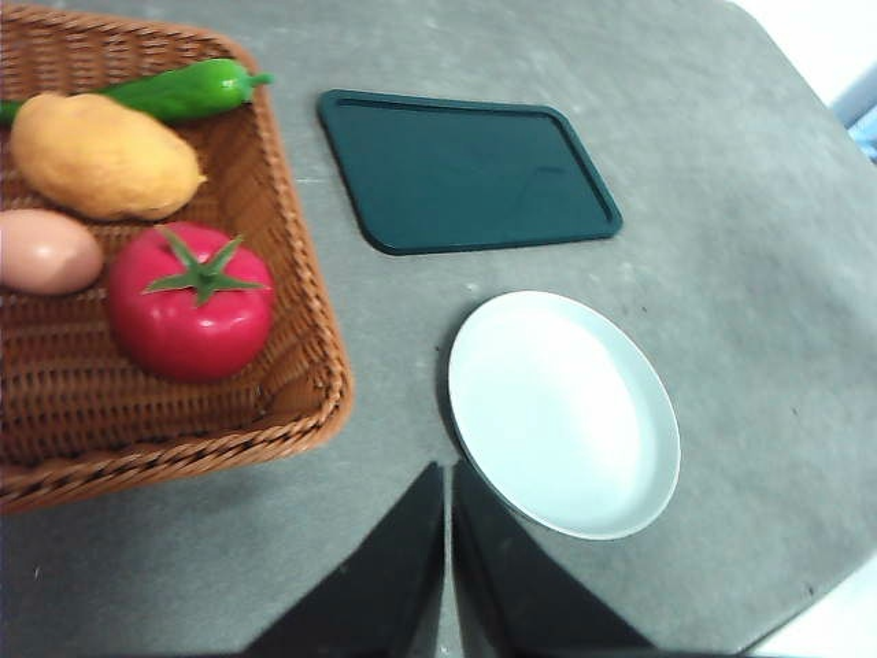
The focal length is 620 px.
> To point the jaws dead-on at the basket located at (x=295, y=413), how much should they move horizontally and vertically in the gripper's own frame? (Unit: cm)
8.3 cm left, then 8.8 cm down.
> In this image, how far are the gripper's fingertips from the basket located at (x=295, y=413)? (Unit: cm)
22.7 cm.
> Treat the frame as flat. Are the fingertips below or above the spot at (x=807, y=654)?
Above.
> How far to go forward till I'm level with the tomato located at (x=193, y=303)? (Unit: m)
0.179 m.
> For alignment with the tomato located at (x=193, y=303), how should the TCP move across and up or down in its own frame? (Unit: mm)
123 mm left, then 22 mm down.
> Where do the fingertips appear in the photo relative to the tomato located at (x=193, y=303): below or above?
Below.
